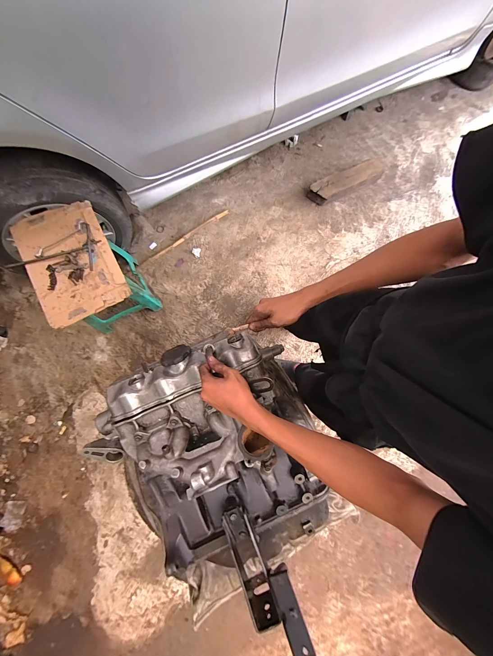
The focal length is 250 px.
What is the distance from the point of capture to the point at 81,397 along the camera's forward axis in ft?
4.078

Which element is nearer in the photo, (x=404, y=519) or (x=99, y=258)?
(x=404, y=519)

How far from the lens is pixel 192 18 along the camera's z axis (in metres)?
0.725

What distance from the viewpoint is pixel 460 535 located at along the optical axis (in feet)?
0.741

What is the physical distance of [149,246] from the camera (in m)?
1.382

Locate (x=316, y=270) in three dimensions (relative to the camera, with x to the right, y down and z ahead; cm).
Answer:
(38.6, -32.1, 141.2)

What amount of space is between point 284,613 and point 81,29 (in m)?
1.307

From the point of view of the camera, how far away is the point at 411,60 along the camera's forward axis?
3.493ft

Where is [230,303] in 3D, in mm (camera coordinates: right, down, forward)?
(-83, -129, 1359)

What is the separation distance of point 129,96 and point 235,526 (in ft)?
3.874

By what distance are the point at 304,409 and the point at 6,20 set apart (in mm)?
1143

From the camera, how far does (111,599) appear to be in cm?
108.1

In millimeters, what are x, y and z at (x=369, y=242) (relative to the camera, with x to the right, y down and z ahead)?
(692, -481, 1433)

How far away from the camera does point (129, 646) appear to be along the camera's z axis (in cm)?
104.7

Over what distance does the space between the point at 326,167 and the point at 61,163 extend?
1.326m

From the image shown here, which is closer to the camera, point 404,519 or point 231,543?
point 404,519

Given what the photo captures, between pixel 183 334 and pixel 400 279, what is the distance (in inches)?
43.46

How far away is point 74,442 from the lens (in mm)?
1201

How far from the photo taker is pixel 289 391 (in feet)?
2.572

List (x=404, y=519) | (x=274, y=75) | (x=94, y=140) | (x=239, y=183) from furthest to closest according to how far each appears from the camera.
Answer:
(x=239, y=183)
(x=274, y=75)
(x=94, y=140)
(x=404, y=519)

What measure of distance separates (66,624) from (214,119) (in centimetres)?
212.6

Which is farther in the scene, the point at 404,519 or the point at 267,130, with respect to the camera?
the point at 267,130

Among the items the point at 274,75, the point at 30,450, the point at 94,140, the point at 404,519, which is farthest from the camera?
the point at 30,450
